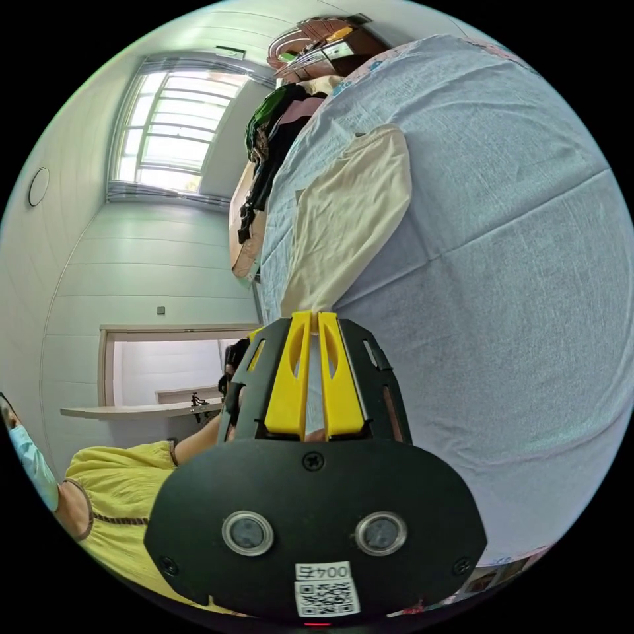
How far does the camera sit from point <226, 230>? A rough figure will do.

It's about 2704 millimeters away.

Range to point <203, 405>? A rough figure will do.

About 995 millimeters.

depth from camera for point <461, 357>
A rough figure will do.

It's 172 millimeters away.

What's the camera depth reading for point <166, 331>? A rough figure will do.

Its depth is about 1674 millimeters.

